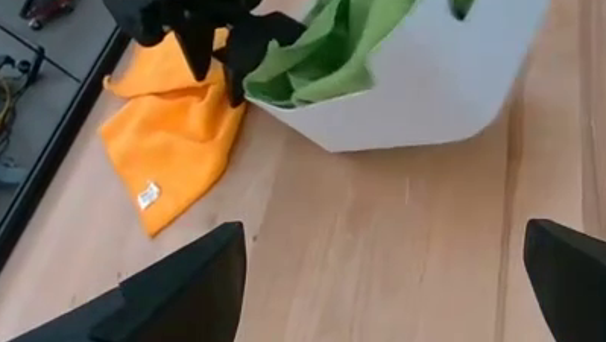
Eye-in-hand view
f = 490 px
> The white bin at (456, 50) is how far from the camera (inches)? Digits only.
10.2
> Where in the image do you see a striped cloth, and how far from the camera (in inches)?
Striped cloth not found.
